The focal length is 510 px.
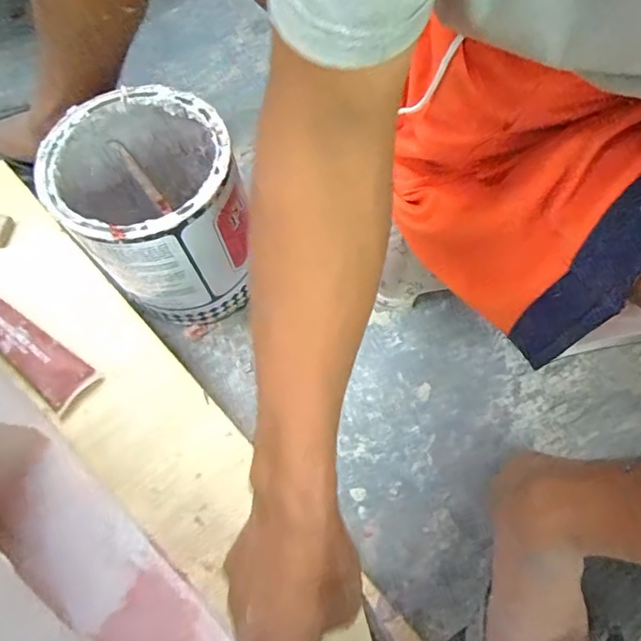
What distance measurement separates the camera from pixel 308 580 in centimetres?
32.1

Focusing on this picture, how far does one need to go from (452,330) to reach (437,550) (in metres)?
0.23

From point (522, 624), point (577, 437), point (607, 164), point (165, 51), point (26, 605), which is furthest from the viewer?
point (165, 51)

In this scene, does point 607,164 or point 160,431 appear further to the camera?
point 160,431

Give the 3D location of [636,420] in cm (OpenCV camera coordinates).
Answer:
(34.9, 10.9, 55.1)

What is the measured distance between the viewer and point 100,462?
0.52 metres

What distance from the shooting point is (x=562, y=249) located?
1.105ft

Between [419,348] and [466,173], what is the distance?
0.802 feet

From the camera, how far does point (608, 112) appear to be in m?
0.30

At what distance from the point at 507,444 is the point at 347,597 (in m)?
0.28

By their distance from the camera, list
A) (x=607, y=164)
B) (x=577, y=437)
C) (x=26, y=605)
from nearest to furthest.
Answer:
(x=26, y=605), (x=607, y=164), (x=577, y=437)

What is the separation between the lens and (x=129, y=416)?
0.54m

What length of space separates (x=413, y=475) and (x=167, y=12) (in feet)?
2.74

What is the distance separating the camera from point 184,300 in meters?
0.55

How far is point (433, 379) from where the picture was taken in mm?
580

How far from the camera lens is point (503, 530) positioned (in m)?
0.42

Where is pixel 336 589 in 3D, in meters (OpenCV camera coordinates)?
(0.011, 0.164, 0.330)

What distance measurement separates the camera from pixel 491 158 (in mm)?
379

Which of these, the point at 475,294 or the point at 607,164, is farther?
the point at 475,294

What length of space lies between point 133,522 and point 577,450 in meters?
0.45

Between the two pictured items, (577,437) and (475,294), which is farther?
(577,437)

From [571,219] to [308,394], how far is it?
207 mm

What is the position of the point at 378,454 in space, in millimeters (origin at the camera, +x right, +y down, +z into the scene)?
(63, 140, 553)
